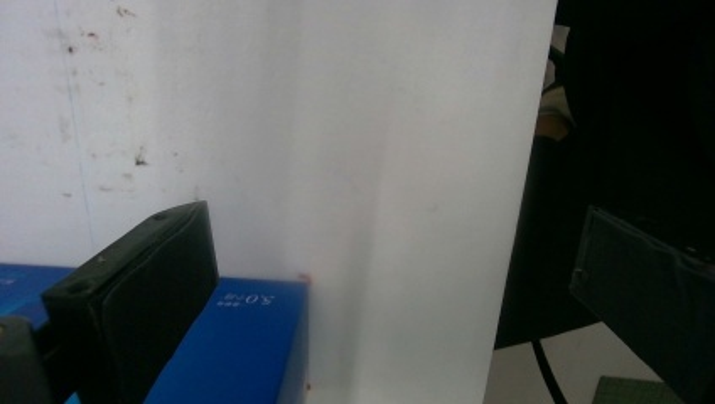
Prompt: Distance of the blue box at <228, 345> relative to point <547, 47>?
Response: 25.2 centimeters.

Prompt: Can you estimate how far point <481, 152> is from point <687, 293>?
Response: 18.5 centimeters.

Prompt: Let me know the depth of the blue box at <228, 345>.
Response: 18.9 centimeters.

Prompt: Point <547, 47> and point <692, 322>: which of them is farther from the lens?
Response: Point <547, 47>.

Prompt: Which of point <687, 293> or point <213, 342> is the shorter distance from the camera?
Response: Point <687, 293>.

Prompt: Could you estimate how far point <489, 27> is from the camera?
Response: 22.0 centimeters.

